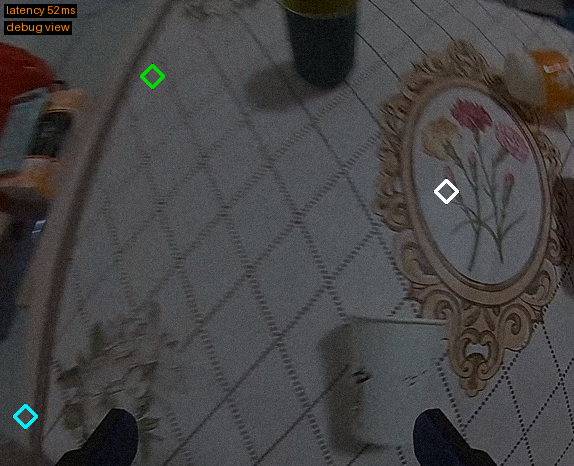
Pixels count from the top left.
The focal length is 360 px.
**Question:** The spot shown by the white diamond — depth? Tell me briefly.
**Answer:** 32.5 cm or so.

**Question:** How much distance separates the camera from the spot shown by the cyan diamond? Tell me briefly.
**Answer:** Maybe 28.9 cm.

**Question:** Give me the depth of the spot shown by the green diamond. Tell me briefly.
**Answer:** 42.2 cm from the camera.

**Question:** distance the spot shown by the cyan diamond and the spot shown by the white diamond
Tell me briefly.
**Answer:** Around 51.3 cm, point to point.

